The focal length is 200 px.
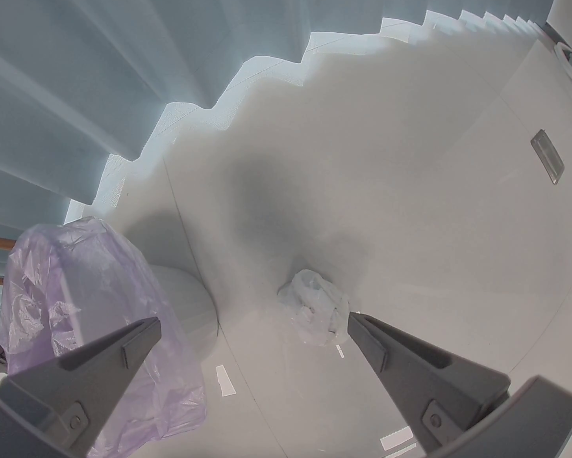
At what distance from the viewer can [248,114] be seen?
0.353m

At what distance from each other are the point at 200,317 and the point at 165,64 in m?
0.426

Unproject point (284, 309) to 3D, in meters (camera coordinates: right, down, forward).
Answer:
(-0.001, 0.116, 0.286)

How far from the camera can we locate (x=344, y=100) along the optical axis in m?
0.329

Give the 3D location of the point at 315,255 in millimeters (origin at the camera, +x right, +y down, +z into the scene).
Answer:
(42, 38, 294)

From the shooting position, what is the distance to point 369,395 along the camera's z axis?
247 millimetres

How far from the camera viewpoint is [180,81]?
0.296 m

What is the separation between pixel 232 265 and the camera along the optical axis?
12.13 inches

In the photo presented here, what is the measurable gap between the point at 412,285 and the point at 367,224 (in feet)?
0.364

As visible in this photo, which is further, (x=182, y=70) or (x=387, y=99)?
(x=387, y=99)

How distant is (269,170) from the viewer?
12.80 inches

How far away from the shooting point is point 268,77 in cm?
36.4

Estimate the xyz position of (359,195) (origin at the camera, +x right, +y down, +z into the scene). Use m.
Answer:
(0.110, -0.049, 0.299)

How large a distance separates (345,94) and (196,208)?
342 mm

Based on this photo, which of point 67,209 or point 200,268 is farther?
point 67,209

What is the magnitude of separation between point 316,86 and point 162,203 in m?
0.375

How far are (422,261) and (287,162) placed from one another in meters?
0.255

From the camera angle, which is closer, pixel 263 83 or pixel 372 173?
pixel 372 173

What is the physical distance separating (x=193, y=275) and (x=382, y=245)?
298 millimetres

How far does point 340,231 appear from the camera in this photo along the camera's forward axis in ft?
0.967

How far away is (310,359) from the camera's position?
27.1cm
